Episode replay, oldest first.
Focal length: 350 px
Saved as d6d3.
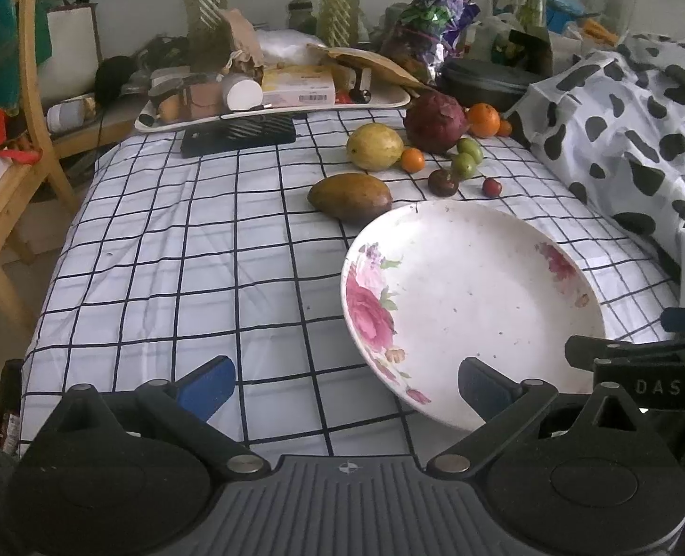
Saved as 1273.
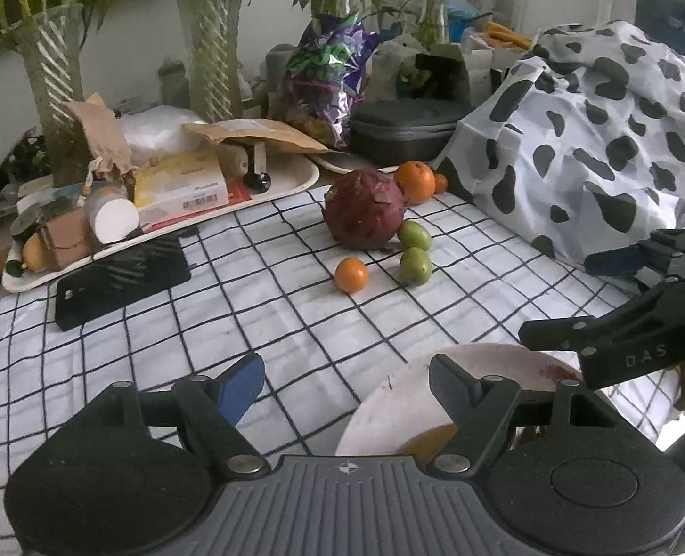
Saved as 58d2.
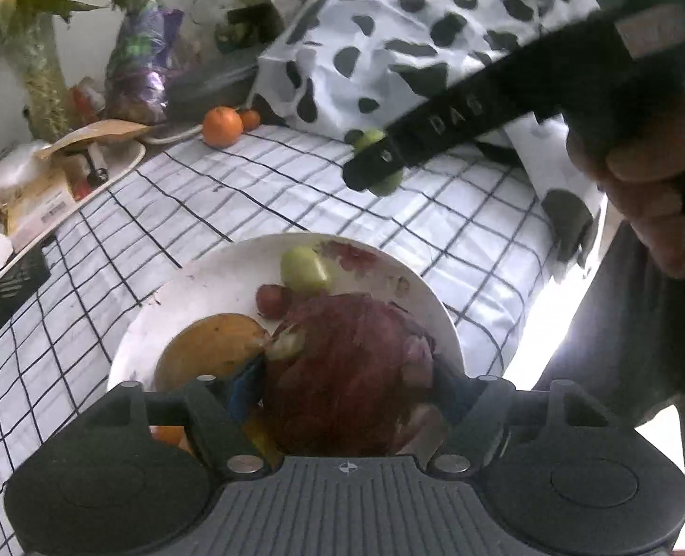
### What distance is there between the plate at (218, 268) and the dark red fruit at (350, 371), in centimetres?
14.8 centimeters.

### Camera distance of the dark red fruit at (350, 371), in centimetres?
12.1 centimeters.

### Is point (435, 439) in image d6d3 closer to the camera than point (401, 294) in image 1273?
Yes.

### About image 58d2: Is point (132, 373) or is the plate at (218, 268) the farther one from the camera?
The plate at (218, 268).

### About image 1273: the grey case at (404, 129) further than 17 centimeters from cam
Yes.

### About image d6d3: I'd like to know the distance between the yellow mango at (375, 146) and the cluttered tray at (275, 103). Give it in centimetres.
21.7 centimeters.

